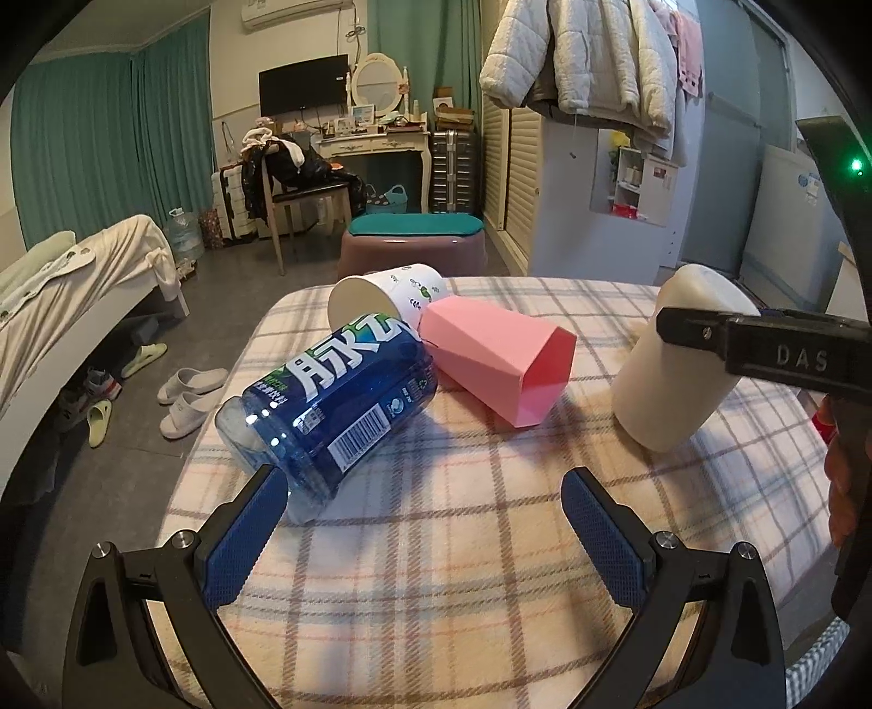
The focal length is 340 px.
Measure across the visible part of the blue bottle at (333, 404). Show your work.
True size: about 5.9 cm
Opposite edges: (291, 358), (373, 448)
Apparent size = sqrt((373 - 291)^2 + (448 - 358)^2) = 122 px
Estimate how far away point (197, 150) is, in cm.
202.1
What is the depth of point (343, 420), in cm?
14.4
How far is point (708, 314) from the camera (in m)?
0.11
